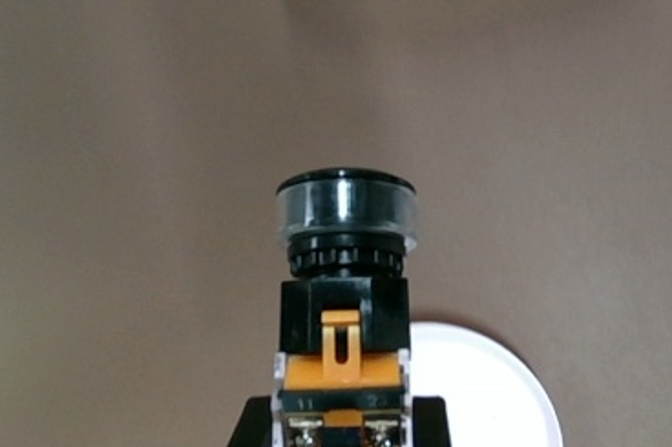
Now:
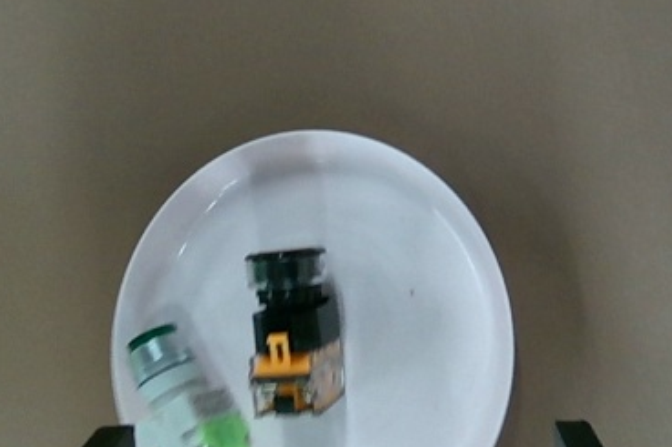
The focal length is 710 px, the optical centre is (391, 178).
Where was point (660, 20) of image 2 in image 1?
[651, 252]
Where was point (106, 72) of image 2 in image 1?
[260, 258]
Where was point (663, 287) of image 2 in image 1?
[646, 413]
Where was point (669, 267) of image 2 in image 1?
[650, 402]
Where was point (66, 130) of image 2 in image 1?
[232, 300]
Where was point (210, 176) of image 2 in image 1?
hidden
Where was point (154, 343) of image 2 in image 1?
out of view
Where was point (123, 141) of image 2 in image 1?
[280, 310]
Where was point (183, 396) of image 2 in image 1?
out of view
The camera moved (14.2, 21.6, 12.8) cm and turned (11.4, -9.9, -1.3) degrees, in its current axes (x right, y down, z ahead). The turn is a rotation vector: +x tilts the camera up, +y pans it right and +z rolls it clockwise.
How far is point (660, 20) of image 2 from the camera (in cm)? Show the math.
In image 1: (651, 252)
Lens distortion: small
Without the rotation = (651, 252) rotated by (-11.4, 9.9, 1.3) degrees = (814, 422)
Shift in y = 422 - 20 = 402 px
Pixels from centre = 422 - 178 = 244 px
Depth = (focal length × move down - pixels from centre × move ahead) / shift = (710 × 21.6 - 244 × 12.8) / 402 = (15336 - 3123.2) / 402 = 12212.8 / 402 = 30.4 cm
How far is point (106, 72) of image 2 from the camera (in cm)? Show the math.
In image 1: (260, 258)
Lens distortion: small
Without the rotation = (260, 258) rotated by (-11.4, 9.9, 1.3) degrees = (378, 402)
Shift in y = 402 - 72 = 330 px
Pixels from centre = 402 - 178 = 224 px
Depth = (focal length × move down - pixels from centre × move ahead) / shift = (710 × 21.6 - 224 × 12.8) / 330 = (15336 - 2867.2) / 330 = 12468.8 / 330 = 37.8 cm
